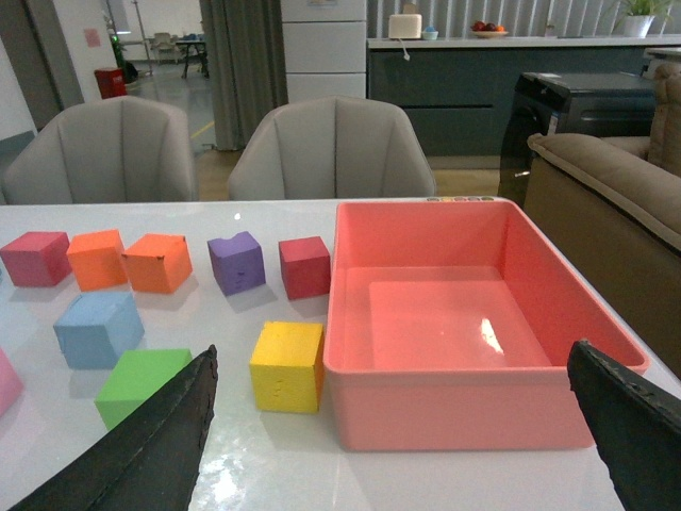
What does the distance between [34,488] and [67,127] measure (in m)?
0.923

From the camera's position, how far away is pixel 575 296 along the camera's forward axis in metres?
0.415

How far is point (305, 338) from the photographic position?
16.01 inches

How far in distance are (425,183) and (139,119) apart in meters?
0.707

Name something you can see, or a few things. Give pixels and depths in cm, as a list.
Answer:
- pink bin [596,331]: 37.6 cm

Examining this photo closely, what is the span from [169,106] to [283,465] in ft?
3.102

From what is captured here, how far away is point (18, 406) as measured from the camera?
0.424 meters

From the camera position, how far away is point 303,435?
1.278ft

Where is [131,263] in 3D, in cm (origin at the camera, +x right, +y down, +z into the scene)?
(-28.5, 0.4, 57.1)

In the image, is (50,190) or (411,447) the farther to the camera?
(50,190)

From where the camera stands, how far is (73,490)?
61mm

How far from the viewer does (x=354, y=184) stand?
3.499 ft

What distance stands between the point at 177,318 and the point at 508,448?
0.409m

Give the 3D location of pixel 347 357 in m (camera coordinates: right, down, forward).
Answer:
(0.007, 0.109, 0.479)

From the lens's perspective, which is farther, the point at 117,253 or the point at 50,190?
the point at 50,190

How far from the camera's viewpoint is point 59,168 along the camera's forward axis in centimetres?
101.0

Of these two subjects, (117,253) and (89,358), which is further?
(117,253)

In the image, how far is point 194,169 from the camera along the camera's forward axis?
1008 mm
